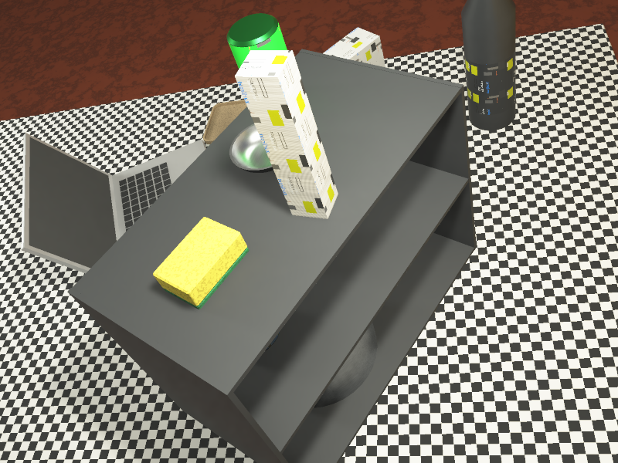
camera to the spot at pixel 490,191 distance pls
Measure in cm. 110.9 cm
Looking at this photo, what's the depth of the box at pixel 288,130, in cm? 60.8 cm
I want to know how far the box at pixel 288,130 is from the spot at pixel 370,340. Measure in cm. 41.3 cm
